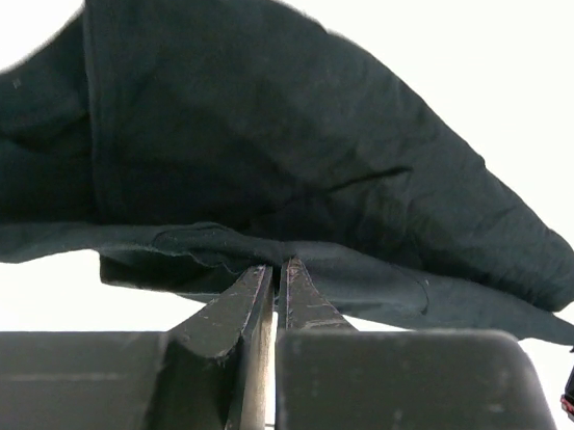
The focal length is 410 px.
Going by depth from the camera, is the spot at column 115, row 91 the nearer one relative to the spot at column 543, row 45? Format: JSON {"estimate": true}
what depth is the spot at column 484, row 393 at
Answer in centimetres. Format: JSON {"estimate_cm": 3.1}
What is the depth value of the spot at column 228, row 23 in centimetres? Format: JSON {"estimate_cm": 19.1}
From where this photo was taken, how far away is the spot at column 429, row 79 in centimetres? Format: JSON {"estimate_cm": 24.2}
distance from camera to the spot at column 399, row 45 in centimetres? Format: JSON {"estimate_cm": 22.1}
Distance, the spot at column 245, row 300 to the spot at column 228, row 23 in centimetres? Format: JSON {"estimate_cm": 14.3}
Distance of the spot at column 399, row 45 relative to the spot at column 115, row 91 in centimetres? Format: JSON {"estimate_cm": 14.8}
